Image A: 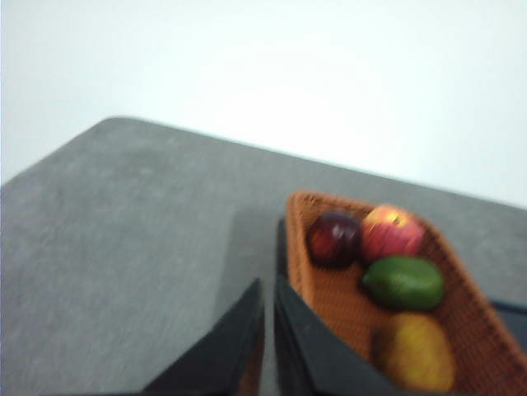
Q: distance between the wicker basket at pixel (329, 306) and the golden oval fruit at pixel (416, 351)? approximately 10.2 cm
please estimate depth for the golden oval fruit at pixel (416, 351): approximately 29.0 cm
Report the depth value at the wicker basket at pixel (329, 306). approximately 37.7 cm
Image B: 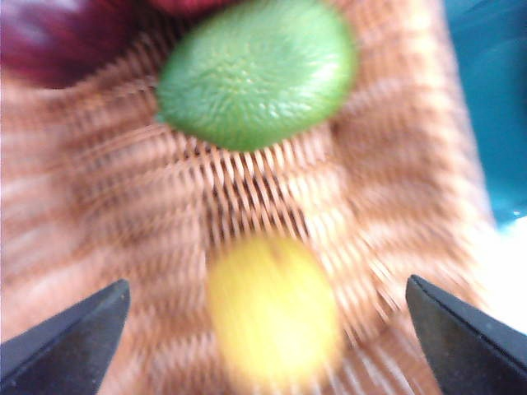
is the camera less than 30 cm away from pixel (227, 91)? yep
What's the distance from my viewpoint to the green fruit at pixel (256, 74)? approximately 14.3 cm
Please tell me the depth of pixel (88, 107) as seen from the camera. approximately 19.0 cm
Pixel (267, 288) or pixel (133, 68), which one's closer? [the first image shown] pixel (267, 288)
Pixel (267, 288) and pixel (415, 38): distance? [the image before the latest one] approximately 52.4 cm
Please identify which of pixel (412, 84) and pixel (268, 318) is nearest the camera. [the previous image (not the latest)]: pixel (268, 318)
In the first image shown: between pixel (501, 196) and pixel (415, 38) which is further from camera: pixel (501, 196)
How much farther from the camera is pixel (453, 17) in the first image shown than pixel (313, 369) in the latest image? 47.9 cm
